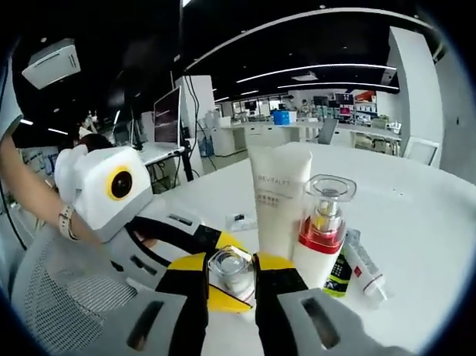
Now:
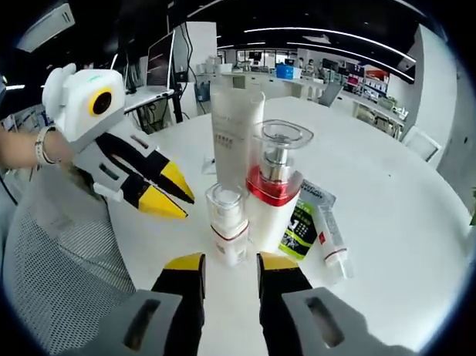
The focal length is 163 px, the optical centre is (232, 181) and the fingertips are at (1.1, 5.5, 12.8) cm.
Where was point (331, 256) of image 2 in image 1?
[369, 285]
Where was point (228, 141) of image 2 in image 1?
[274, 200]
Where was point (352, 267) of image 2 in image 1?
[389, 288]
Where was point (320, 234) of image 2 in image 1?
[355, 269]
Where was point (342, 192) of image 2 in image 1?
[363, 223]
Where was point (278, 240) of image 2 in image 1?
[322, 285]
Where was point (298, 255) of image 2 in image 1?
[338, 293]
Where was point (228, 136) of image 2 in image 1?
[274, 195]
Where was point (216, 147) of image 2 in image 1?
[260, 207]
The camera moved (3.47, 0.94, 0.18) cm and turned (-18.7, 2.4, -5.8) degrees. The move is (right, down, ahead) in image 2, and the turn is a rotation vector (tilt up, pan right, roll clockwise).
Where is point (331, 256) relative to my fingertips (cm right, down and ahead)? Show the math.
In image 1: (369, 285)
Lens distortion: too large to triangulate
Depth ≈ 16.2 cm
Right of the camera ≈ 12.4 cm
Down from the camera ≈ 9.5 cm
From the fingertips = (right, down, depth) - fingertips = (12.4, 9.5, 16.2) - (1.1, 5.5, 12.8) = (11.3, 4.0, 3.4) cm
Between the fingers? no
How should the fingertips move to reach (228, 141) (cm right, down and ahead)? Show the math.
In image 1: (274, 200)
Lens distortion: small
Corrected for the turn = (274, 200) rotated by (18.7, -2.4, 5.8) degrees = (268, 150)
Disparity in x = 268 - 228 = 40 px
Pixels from centre = 268 - 232 = 36 px
Depth = (focal length × move right - pixels from centre × move ahead) / disparity = (163 × 3.47 - 36 × 0.18) / 40 = (565.61 - 6.48) / 40 = 559.13 / 40 = 14.0 cm
Right of the camera ≈ -0.3 cm
Down from the camera ≈ -3.6 cm
From the fingertips = (right, down, depth) - fingertips = (-0.3, -3.6, 14.0) - (1.1, 5.5, 12.8) = (-1.4, -9.1, 1.2) cm
Between the fingers? no
